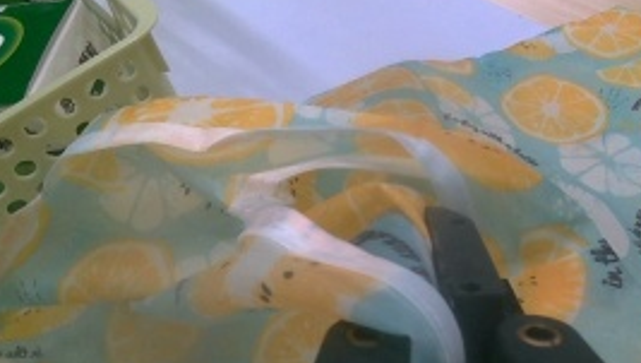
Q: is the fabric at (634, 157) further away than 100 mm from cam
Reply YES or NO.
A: YES
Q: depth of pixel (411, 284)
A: 75 mm
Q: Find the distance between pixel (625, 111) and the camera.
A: 254 mm
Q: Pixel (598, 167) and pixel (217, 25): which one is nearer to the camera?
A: pixel (598, 167)
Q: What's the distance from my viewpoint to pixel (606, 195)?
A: 225 mm
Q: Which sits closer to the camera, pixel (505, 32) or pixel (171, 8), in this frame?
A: pixel (505, 32)
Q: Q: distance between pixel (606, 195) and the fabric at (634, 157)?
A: 30 mm
